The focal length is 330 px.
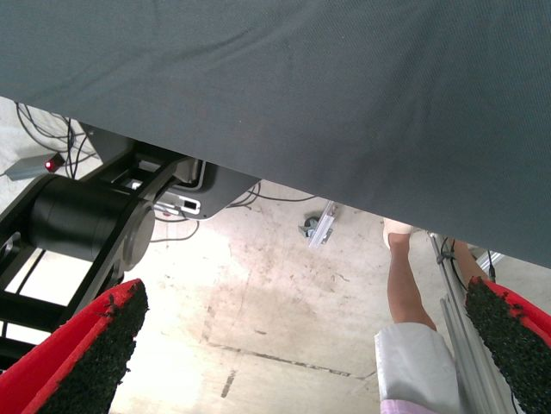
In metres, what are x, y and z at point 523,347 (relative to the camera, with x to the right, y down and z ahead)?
(0.056, 0.030, 0.074)

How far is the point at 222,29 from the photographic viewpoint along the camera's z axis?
17.9 centimetres

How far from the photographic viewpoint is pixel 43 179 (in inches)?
19.77

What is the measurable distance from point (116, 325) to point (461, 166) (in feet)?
0.713

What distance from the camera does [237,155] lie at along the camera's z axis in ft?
0.755

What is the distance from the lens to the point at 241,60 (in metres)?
0.189

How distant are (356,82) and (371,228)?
1.278 metres

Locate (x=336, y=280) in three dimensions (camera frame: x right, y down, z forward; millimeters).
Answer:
(292, 335, 1652)

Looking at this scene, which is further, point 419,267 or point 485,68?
point 419,267

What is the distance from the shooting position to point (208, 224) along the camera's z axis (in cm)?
150.2

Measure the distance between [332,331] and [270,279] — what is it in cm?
56.4

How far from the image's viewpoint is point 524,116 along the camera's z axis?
0.624 ft

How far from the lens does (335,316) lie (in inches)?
72.53

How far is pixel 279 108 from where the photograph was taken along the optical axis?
0.205 m

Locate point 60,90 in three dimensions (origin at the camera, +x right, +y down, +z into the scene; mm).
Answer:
(-139, -78, 210)

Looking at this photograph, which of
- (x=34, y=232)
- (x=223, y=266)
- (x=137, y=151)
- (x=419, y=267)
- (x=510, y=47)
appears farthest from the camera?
(x=223, y=266)

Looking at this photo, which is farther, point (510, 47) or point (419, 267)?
point (419, 267)

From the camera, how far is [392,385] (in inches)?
33.47

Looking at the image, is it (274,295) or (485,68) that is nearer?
(485,68)

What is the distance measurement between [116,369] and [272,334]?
2.076m

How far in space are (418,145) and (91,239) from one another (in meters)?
0.471

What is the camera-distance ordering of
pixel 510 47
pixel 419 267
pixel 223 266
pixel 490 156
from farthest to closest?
1. pixel 223 266
2. pixel 419 267
3. pixel 490 156
4. pixel 510 47
